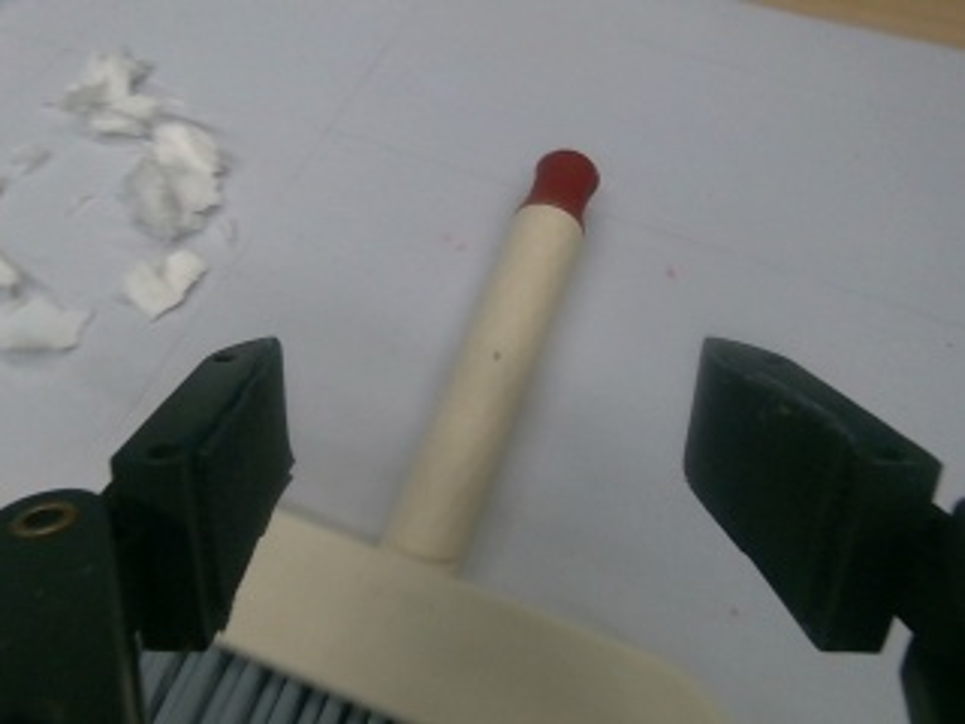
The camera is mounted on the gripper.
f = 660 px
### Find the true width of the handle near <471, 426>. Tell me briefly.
Maybe 0.8 inches.

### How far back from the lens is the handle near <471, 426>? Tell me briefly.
About 7.2 inches from the camera.

